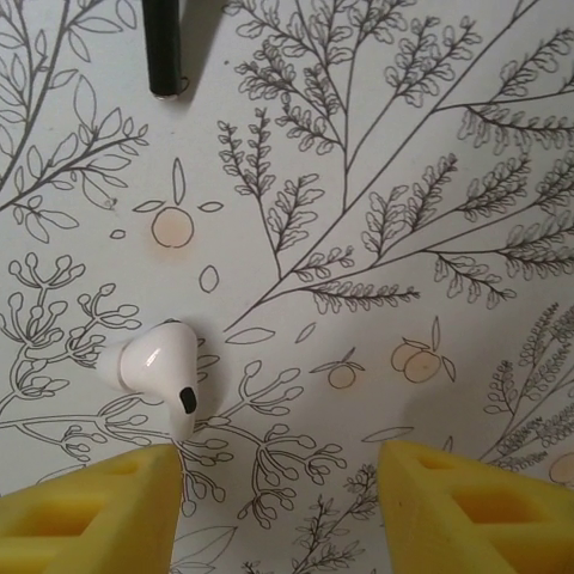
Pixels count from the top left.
TCP correction for the black stick	0.8 inches to the left and 3.0 inches up
measured depth of the black stick	3.2 inches
